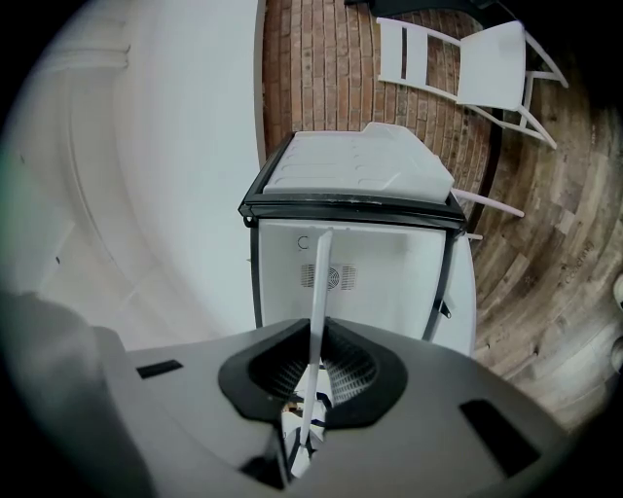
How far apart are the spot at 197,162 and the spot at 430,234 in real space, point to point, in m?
1.139 meters.
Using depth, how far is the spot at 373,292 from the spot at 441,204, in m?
0.371 meters.
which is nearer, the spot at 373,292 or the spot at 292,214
The spot at 292,214.
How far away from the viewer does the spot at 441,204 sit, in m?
0.227 meters.
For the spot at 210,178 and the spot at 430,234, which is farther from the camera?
The spot at 210,178.
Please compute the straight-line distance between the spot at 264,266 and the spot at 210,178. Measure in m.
0.776 meters.
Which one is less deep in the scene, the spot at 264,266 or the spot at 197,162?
The spot at 264,266.
